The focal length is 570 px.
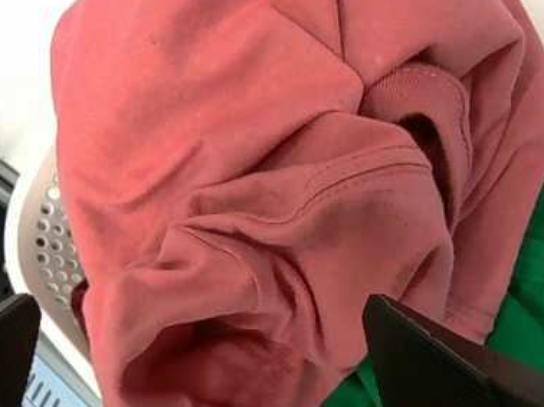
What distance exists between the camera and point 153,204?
0.688 ft

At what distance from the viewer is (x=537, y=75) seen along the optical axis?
8.32 inches

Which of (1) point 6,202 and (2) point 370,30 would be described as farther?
(1) point 6,202

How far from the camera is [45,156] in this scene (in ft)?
1.197

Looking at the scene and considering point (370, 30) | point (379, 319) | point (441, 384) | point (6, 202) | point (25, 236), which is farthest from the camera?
point (6, 202)

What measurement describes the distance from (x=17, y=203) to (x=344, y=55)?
26.2 centimetres

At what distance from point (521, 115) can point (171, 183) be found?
126 mm

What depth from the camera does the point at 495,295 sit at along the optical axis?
204 millimetres

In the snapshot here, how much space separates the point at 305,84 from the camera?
187 mm

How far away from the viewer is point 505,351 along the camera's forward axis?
21.8cm

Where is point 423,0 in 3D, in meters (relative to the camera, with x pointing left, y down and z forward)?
(-0.046, -0.062, 0.181)

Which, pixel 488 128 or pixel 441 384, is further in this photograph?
pixel 488 128

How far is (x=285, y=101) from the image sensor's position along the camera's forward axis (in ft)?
0.615

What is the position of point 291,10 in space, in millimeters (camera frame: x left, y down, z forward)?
(-6, -63, 192)

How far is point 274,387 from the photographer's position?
0.716ft

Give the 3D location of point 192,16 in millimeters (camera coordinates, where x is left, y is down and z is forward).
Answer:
(27, -63, 194)

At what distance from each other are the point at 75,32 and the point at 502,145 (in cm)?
16.9

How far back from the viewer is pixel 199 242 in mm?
177

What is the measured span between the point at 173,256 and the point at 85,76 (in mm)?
83

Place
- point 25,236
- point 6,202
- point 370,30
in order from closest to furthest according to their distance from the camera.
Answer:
point 370,30 → point 25,236 → point 6,202

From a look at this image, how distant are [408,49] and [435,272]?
70 mm

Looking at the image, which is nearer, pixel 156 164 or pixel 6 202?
pixel 156 164

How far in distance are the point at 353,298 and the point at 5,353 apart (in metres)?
0.102
